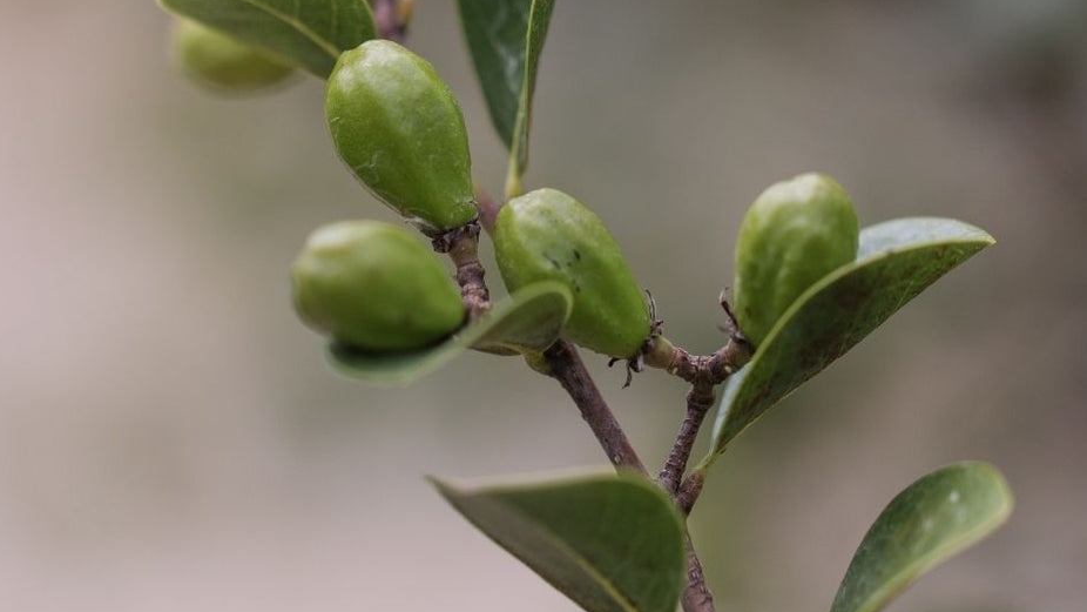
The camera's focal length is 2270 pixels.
How much distance separates the camera from the brown branch @ (592, 405)?
192 mm
Camera-to-green fruit @ (402, 133) range?
192 mm
Let me know the depth of the spot at (385, 354).
183 mm
What's the distance to the spot at (404, 91) from the camera position?
192 mm
i need the depth for the spot at (876, 277)
186 mm
